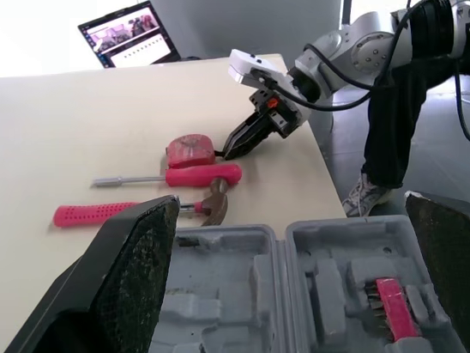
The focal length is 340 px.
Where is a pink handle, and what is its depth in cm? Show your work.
Pixel: (201, 177)
Opposite edges: (165, 178), (241, 173)
Span in pixels = sqrt((241 - 165)^2 + (178 - 173)^2) = 76 px
Physical span: about 8.6 cm
Depth = focal length * physical span / span in pixels = 340 * 8.6 / 76 = 38.5 cm
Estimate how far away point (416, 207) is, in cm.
10.0
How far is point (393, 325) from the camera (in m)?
0.226
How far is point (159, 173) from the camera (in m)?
0.405
